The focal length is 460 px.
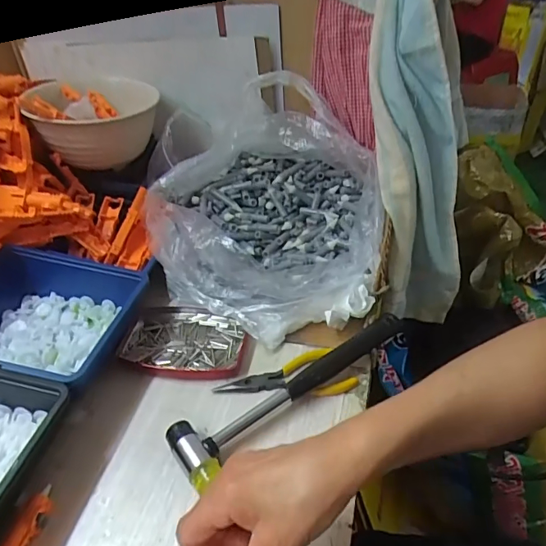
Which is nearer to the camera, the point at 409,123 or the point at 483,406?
the point at 483,406

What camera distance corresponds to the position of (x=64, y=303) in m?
0.50

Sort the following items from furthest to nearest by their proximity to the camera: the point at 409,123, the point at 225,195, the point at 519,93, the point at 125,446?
the point at 519,93
the point at 225,195
the point at 409,123
the point at 125,446

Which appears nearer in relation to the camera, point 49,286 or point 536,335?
point 536,335

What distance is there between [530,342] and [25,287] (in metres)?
0.48

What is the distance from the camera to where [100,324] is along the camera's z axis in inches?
18.70

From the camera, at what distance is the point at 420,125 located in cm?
44.9

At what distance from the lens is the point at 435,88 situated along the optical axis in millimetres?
437

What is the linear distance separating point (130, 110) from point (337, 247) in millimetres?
371

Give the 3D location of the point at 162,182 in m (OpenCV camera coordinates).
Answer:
(-0.132, -0.109, 0.550)

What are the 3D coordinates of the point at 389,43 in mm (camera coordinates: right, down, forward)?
(113, -224, 448)

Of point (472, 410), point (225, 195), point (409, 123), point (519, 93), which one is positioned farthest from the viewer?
point (519, 93)

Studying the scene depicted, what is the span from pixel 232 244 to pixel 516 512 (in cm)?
65.8

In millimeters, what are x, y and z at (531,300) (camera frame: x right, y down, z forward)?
(484, 51, 860)

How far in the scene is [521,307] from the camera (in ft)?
2.75

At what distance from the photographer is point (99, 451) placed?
381 mm

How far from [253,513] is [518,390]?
0.19m

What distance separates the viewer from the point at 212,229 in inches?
18.25

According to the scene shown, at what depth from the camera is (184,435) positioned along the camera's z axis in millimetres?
361

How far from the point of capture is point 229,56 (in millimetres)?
608

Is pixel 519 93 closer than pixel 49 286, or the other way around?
pixel 49 286

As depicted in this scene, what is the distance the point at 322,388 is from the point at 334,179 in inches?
11.27

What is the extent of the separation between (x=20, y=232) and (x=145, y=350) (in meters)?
0.20
